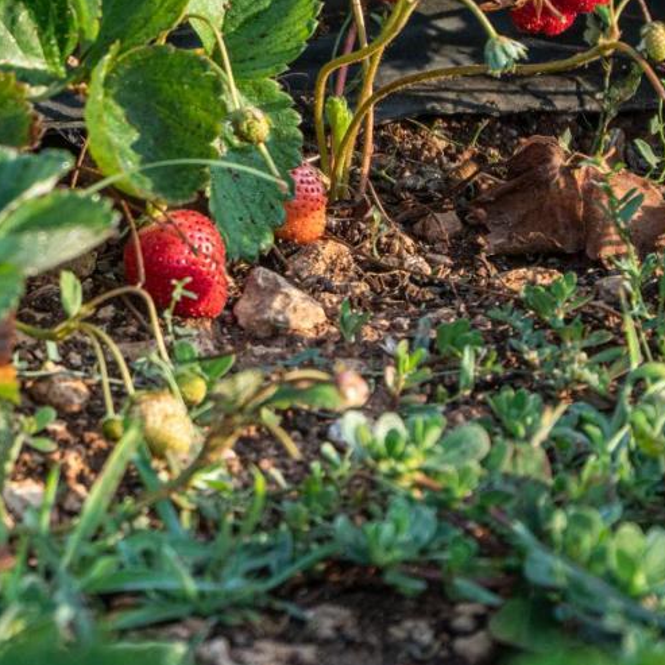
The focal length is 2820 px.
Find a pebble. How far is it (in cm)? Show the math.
Position in the image: (277, 309)
Endpoints: (242, 293), (328, 327)
Size in the image = √((328 − 242)² + (327 − 293)²) = 92 px
Actual size ≈ 2.7 cm
Depth = focal length × actual size ÷ size in the image = 2820 × 2.7 ÷ 92 = 82.8 cm
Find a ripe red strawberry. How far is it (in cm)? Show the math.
Position in the image: (181, 265)
Endpoints: (150, 224), (219, 314)
Size in the image = √((219 − 150)² + (314 − 224)²) = 113 px
Actual size ≈ 3.2 cm
Depth = focal length × actual size ÷ size in the image = 2820 × 3.2 ÷ 113 = 79.9 cm
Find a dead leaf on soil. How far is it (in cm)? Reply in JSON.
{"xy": [569, 207], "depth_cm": 86.5}
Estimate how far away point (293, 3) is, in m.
0.822
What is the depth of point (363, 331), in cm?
81.8
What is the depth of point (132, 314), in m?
0.823
